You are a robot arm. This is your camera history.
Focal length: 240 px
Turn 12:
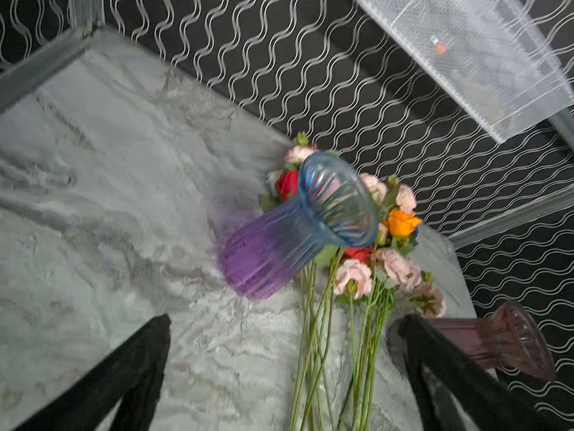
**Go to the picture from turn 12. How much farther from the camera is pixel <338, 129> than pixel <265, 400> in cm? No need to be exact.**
28 cm

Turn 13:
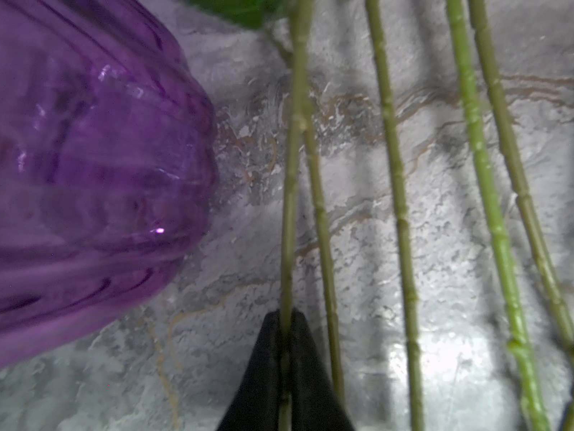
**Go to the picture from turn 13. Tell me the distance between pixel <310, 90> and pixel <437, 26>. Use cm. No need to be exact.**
6 cm

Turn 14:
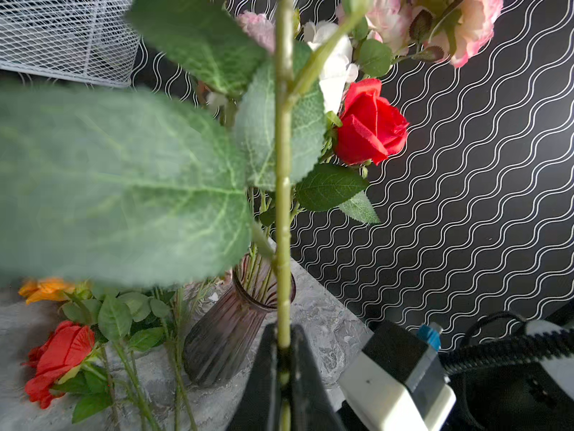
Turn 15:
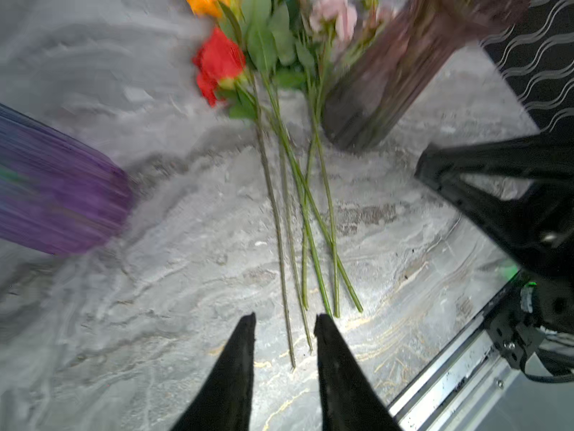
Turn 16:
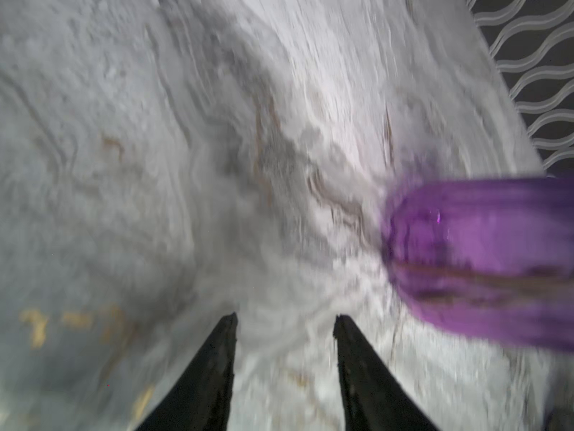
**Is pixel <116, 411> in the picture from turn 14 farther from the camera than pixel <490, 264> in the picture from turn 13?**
yes

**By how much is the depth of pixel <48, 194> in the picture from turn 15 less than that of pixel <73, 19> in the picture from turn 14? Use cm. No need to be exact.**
7 cm

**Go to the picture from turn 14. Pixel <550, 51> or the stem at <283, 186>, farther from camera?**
pixel <550, 51>

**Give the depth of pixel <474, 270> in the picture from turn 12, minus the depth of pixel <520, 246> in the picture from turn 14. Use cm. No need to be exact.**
31 cm

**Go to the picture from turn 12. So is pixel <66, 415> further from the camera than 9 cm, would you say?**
no

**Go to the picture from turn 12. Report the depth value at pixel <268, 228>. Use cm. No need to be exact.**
29 cm

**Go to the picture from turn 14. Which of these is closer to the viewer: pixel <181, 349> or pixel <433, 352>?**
pixel <433, 352>

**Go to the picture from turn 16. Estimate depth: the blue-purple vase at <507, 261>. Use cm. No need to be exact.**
13 cm

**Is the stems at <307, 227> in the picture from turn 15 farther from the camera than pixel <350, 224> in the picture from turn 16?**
yes

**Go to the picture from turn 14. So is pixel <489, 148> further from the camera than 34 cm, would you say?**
yes

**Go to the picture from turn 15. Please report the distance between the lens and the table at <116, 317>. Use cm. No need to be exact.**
27 cm

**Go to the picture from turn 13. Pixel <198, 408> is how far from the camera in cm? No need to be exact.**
10 cm

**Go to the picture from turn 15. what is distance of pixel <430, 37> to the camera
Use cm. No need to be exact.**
19 cm

